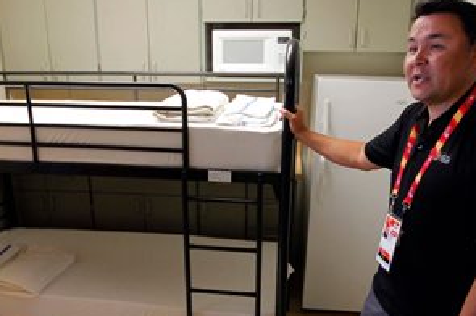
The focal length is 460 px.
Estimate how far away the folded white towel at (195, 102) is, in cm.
198.2
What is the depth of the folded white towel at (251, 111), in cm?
202.4
